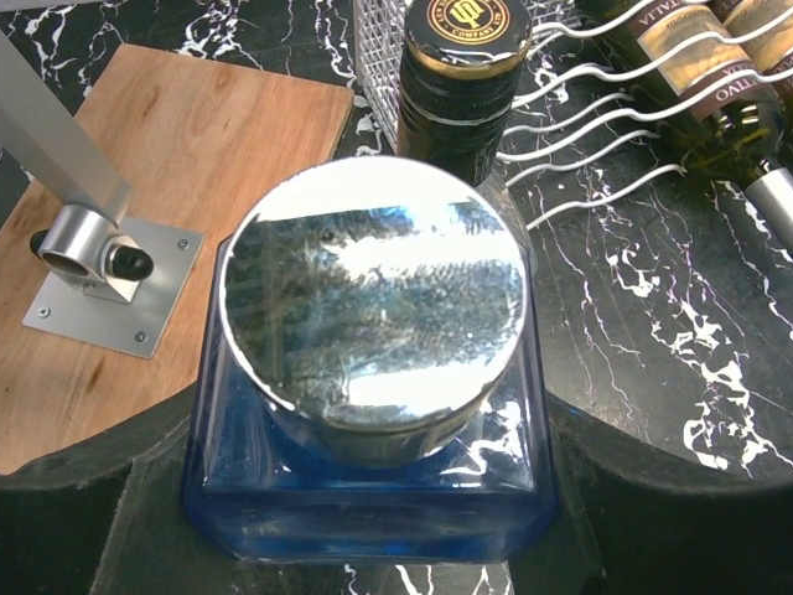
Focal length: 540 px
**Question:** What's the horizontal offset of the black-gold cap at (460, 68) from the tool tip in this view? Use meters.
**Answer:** right: 0.020

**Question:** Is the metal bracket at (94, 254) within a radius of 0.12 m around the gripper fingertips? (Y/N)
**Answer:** N

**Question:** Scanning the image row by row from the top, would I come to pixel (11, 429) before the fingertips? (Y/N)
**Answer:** N

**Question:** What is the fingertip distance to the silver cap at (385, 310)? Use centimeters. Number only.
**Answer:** 8.1

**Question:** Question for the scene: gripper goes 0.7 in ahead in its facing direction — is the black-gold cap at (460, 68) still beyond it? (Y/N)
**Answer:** Y

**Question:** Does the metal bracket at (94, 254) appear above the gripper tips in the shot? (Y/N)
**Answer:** Y

